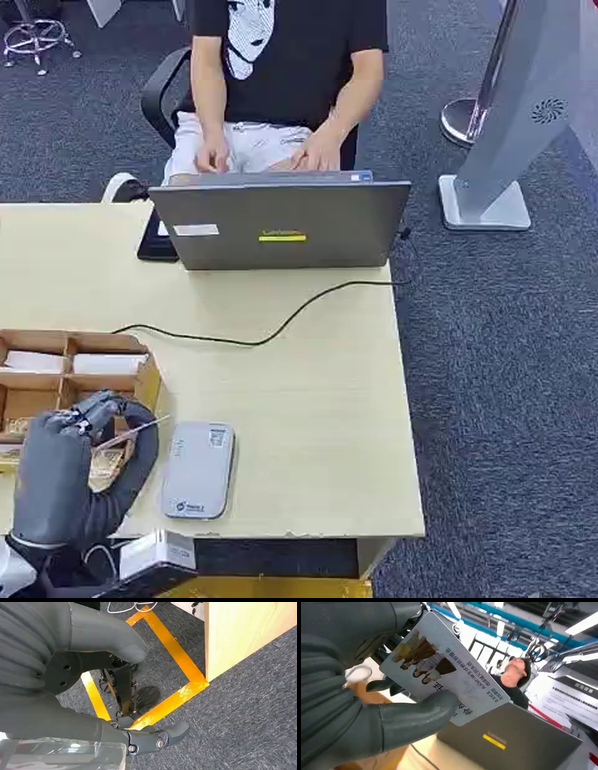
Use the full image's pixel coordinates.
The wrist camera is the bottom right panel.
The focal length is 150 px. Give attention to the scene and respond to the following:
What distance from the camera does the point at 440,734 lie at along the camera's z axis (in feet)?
1.847

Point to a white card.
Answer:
(445, 668)
